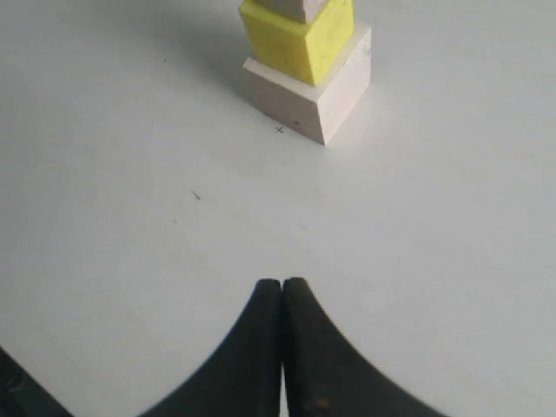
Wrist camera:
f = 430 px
**I need to know which of the surface at (x=160, y=85) and the surface at (x=486, y=49) is farther from the camera. Answer in JSON.**
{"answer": "surface at (x=160, y=85)"}

**Judge whether the surface at (x=175, y=322) lies more than 180 millimeters away from the camera. Answer in JSON.**
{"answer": true}

**How distant is the surface at (x=486, y=49) from the surface at (x=321, y=184)? (Unit: mm) No need to be exact. Answer in JSON.**
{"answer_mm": 209}

**Estimate depth: the surface at (x=295, y=215). (Unit: mm) No need to be exact. Answer in JSON.**
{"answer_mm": 405}

